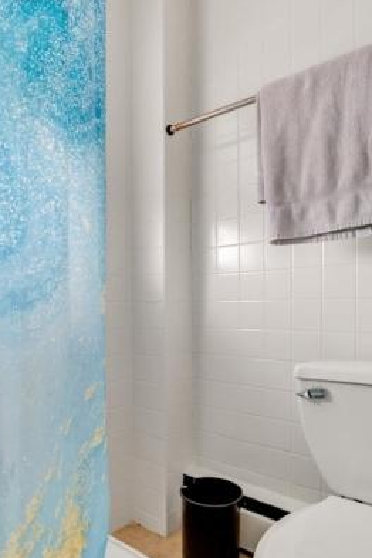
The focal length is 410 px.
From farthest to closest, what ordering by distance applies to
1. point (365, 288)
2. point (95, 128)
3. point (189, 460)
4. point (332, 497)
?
1. point (189, 460)
2. point (365, 288)
3. point (332, 497)
4. point (95, 128)

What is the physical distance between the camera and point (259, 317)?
151 centimetres

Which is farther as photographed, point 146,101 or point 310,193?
point 146,101

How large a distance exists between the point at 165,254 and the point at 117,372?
52 cm

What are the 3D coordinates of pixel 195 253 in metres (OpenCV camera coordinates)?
(0.04, -0.10, 1.74)

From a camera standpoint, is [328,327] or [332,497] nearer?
[332,497]

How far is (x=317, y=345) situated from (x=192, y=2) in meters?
1.50

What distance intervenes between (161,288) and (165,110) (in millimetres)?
697

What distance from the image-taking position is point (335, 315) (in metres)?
1.32

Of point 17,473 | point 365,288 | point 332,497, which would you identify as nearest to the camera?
point 17,473

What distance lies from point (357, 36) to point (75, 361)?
135cm

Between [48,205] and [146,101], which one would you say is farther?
[146,101]

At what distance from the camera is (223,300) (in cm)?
162

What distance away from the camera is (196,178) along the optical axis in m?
1.77

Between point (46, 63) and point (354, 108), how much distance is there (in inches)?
36.3

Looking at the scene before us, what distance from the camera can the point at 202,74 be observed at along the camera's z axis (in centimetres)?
179

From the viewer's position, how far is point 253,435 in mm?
1485

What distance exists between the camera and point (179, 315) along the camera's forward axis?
1.67 meters

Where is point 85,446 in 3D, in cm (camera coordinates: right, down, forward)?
(-16, 27, 64)

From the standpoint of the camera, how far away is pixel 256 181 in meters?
1.57

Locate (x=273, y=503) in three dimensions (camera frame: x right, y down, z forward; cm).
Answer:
(31, 80, 135)

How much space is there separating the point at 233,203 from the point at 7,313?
1.20 metres

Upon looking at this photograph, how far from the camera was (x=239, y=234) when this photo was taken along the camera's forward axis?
160 cm
